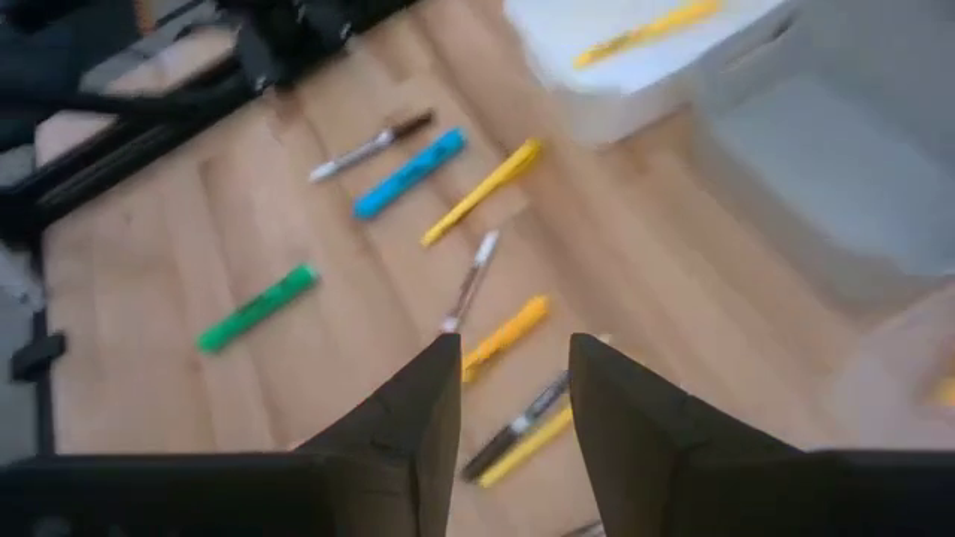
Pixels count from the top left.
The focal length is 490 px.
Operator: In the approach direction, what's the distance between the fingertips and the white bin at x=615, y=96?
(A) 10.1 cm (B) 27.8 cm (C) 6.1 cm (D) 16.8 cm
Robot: (B) 27.8 cm
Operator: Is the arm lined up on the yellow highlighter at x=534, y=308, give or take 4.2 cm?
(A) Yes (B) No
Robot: (B) No
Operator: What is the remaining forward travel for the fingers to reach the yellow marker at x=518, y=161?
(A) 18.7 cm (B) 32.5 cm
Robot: (B) 32.5 cm
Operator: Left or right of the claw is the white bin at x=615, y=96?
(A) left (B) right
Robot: (B) right
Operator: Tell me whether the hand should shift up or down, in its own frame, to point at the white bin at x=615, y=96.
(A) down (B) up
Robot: (B) up
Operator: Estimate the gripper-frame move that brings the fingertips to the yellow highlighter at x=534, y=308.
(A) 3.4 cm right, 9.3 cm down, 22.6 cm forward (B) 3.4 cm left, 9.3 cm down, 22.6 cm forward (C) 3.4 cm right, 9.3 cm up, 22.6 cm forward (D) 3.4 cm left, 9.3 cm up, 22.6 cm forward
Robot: (A) 3.4 cm right, 9.3 cm down, 22.6 cm forward
